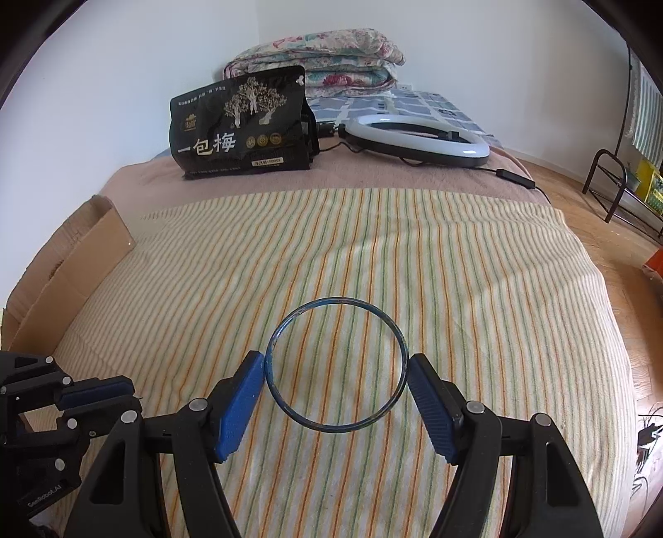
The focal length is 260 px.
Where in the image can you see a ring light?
[419, 141]

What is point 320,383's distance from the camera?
138mm

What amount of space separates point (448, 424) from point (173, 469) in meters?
0.155

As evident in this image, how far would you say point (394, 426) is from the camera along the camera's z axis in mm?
120

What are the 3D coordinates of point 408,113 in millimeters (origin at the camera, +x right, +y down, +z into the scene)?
(220, -515, 601)

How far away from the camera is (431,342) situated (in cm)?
15.0

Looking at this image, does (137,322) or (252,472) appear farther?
(137,322)

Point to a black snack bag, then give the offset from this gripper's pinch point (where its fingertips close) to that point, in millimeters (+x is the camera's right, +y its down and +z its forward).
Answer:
[243,124], offset (-127, -262, 155)

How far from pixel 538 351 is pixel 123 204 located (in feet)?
2.025

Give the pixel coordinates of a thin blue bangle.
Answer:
(337, 305)

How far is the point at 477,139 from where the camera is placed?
337mm

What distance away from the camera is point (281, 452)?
115 millimetres

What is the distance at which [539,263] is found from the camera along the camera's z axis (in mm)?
175

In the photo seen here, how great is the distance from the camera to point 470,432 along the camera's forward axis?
0.204ft

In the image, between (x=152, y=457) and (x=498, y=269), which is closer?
(x=152, y=457)

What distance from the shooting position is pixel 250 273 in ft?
0.641

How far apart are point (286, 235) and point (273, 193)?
0.259 feet

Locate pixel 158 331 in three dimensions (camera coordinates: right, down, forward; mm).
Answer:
(-139, 35, 165)

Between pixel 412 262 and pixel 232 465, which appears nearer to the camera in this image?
pixel 232 465

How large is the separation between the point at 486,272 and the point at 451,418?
147mm
